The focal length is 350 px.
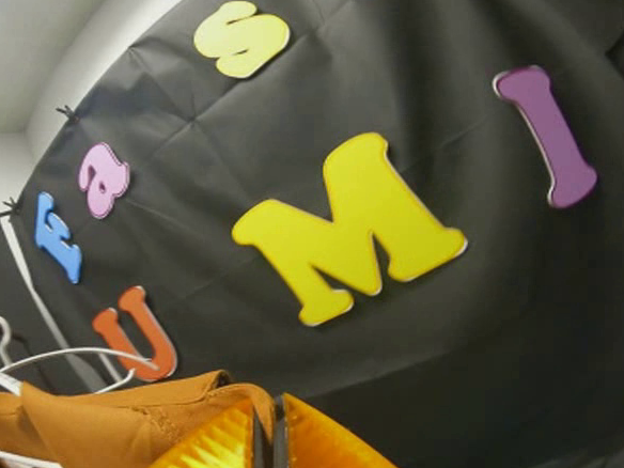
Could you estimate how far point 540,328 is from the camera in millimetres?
555

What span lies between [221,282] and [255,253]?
0.416ft

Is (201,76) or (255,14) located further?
(201,76)

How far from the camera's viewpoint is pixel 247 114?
665 millimetres

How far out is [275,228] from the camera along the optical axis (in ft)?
2.289

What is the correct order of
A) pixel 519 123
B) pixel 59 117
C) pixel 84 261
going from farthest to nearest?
pixel 59 117
pixel 84 261
pixel 519 123

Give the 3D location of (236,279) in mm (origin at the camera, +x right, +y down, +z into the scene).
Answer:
(-168, 115, 753)

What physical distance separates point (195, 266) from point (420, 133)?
1.960 ft

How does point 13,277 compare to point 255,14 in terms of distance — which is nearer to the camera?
point 255,14

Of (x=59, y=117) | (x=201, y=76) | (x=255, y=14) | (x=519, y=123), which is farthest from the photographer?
(x=59, y=117)

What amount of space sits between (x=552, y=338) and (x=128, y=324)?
1130mm

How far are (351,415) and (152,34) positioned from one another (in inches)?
47.31

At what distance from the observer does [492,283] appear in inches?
22.70

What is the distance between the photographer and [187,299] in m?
0.813

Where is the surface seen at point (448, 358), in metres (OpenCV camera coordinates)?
(0.291, 0.279, 0.627)

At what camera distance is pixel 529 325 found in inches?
22.15

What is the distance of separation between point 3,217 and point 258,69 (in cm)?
126.8

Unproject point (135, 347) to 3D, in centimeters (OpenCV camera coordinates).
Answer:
(-55.2, 39.9, 92.0)

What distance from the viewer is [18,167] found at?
4.815ft

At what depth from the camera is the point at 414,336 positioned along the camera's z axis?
643mm

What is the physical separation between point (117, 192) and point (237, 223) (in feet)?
1.282

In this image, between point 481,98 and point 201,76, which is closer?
point 481,98

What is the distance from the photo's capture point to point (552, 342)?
0.548 m
